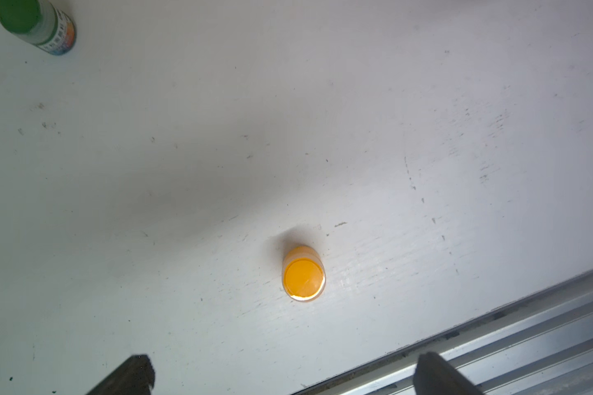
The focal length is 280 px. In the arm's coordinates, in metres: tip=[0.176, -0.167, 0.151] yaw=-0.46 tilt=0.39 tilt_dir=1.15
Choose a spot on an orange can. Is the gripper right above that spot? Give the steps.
Orange can: at (302, 273)
Spot straight below the gripper: (287, 270)
Offset right in the picture ≈ 0.010 m
Offset up in the picture ≈ -0.003 m
Picture right, in the arm's axes = (cos(yaw), sin(yaw)) = (cos(-0.46), sin(-0.46)) = (0.896, -0.444)
Picture up, in the arm's axes = (-sin(yaw), cos(yaw)) = (0.444, 0.896)
Move = offset right × picture right + offset up × picture up = 0.010 × (0.896, -0.444) + (-0.003) × (0.444, 0.896) = (0.008, -0.007) m
New position = tip + move = (0.176, -0.167) + (0.008, -0.007) = (0.184, -0.174) m
Length of the move = √(0.008² + (-0.007)²) = 0.011 m
Lined up (within 0.02 m)? 0.011 < 0.02, so yes
